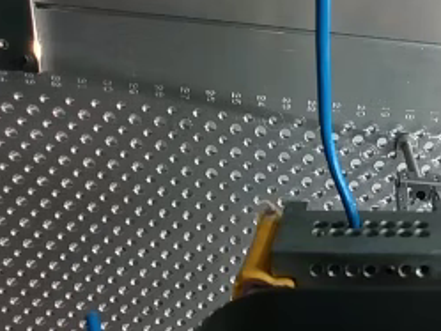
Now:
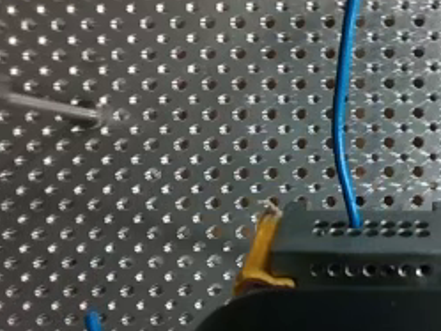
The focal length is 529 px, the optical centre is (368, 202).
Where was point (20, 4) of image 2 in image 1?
out of view
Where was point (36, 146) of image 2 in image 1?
out of view
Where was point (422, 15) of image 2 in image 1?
out of view
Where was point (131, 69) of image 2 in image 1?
out of view
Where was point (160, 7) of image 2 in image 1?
out of view
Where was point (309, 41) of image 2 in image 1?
out of view
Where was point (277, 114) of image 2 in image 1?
out of view
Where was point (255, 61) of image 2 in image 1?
out of view
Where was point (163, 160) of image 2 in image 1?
out of view
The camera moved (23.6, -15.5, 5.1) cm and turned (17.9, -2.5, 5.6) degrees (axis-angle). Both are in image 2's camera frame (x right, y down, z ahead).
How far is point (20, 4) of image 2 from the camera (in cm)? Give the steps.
Same point in image 1: out of view, so can't triangulate
Depth by eye ≈ 35.4 cm
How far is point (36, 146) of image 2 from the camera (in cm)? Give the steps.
Same point in image 1: out of view, so can't triangulate
Depth by eye ≈ 36.4 cm
